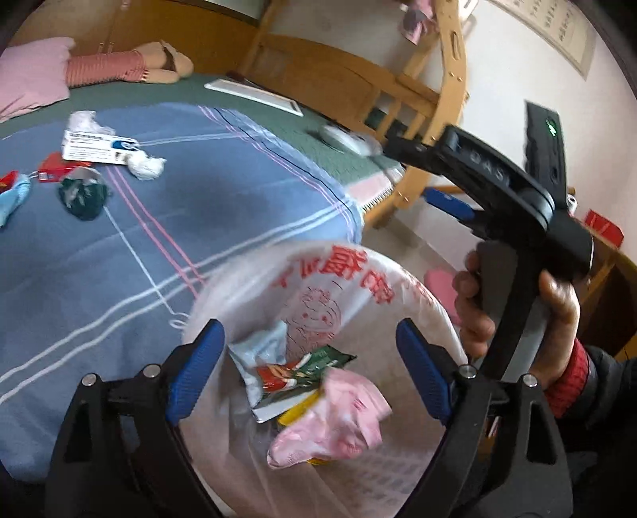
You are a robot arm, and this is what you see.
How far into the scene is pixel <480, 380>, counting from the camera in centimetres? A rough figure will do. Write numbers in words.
Six centimetres.
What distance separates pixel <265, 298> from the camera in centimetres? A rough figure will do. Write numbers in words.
Twenty-three centimetres.
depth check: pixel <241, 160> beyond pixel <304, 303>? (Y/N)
Y.
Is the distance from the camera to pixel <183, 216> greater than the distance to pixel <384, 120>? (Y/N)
N.
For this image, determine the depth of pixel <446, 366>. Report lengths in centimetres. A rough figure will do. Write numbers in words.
Seven centimetres.
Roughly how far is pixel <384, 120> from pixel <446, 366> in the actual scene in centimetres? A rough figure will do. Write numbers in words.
One hundred thirty-eight centimetres.
